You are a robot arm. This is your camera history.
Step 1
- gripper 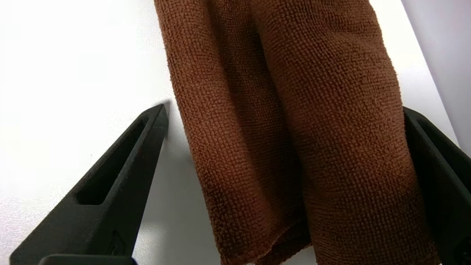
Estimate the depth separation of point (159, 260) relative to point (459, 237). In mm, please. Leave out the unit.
62
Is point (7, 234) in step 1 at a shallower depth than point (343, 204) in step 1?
No.
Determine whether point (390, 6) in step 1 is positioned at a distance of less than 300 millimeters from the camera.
Yes.
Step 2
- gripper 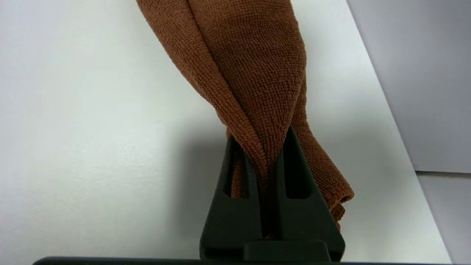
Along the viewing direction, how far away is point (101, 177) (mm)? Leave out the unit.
148
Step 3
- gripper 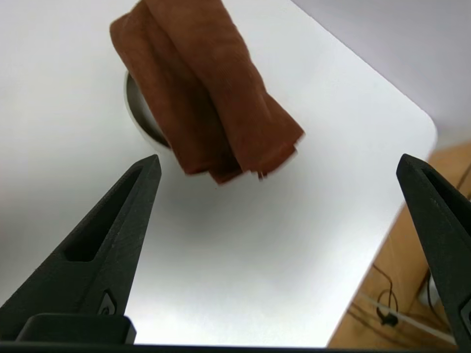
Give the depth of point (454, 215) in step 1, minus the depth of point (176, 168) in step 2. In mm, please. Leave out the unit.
-83
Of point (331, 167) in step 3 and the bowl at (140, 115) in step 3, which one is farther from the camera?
point (331, 167) in step 3
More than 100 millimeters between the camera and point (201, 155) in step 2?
Yes.
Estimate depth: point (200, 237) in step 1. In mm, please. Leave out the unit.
145
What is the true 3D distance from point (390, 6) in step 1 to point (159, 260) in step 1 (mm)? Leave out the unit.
220
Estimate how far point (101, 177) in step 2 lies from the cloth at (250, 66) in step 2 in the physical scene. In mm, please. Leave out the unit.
114
